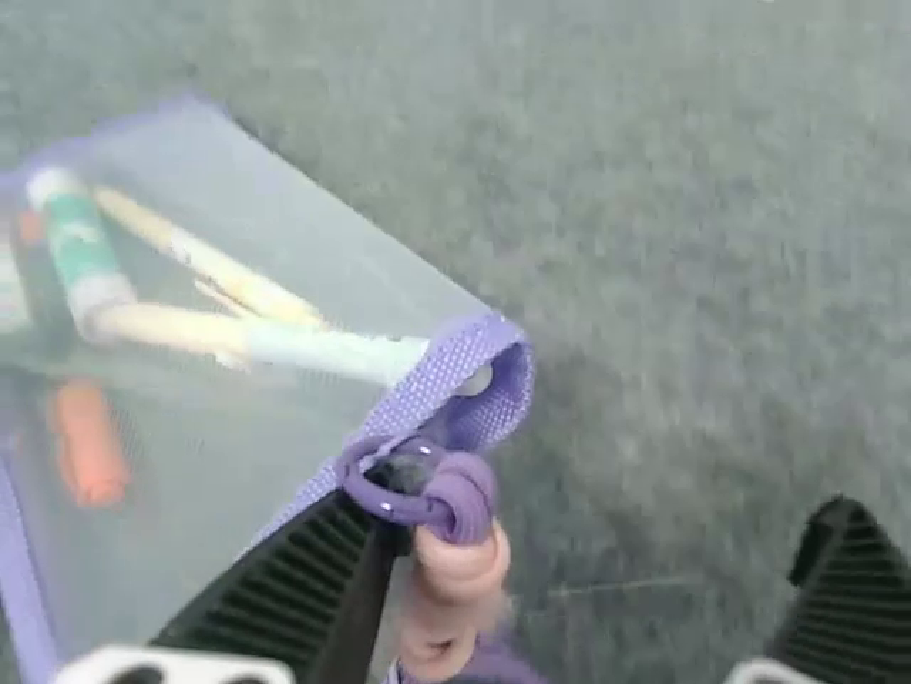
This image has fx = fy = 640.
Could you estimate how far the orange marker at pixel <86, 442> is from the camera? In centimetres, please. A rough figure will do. 18 cm
